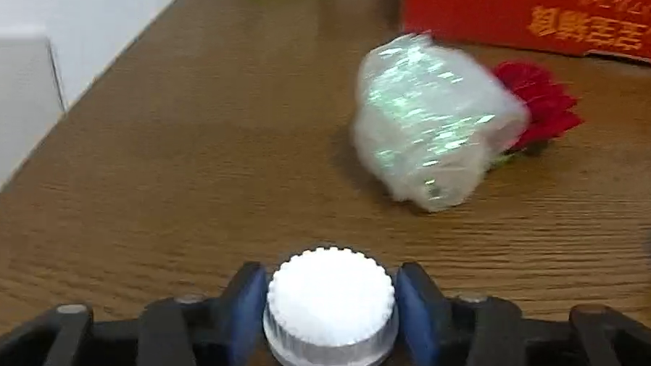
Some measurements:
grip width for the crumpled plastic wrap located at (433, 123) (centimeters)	6.3
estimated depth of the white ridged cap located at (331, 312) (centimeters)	13.5
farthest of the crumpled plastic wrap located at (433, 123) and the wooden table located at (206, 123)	wooden table
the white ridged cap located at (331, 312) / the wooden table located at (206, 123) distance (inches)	6.3
